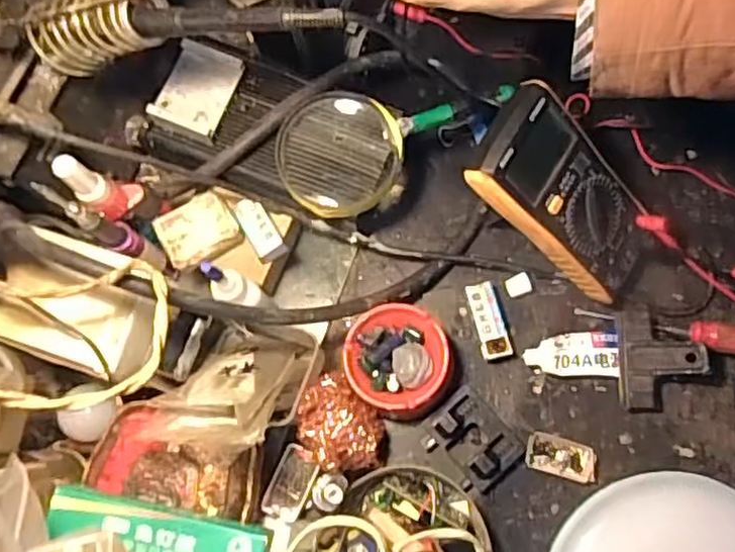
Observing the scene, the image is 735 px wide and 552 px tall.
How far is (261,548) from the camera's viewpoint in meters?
0.443

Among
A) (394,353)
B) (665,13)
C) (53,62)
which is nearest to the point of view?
(665,13)

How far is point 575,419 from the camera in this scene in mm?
528

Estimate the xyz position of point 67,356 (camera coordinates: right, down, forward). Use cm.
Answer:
(-20.3, 5.5, 48.2)

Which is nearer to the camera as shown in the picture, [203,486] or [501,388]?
[203,486]

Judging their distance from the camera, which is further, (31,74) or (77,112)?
(77,112)

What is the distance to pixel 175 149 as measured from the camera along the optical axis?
0.554m

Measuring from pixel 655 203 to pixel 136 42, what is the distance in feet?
1.363

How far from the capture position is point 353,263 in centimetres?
57.7

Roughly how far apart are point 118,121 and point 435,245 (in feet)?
0.882

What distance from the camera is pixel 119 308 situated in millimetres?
477

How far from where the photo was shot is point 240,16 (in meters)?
0.398

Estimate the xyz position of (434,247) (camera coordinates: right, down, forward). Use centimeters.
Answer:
(5.7, -2.4, 57.4)

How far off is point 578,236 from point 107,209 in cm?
33.7

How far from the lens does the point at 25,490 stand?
0.388 metres

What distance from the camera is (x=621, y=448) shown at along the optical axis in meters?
0.518

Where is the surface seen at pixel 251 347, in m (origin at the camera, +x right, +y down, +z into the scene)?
(-0.088, 0.055, 0.535)

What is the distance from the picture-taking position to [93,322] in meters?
0.482

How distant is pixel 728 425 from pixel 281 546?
358 mm

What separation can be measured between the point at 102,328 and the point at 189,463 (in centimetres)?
11.1

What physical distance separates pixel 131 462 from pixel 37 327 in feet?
0.371

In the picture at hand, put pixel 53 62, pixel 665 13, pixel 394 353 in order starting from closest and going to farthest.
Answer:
pixel 665 13 → pixel 53 62 → pixel 394 353
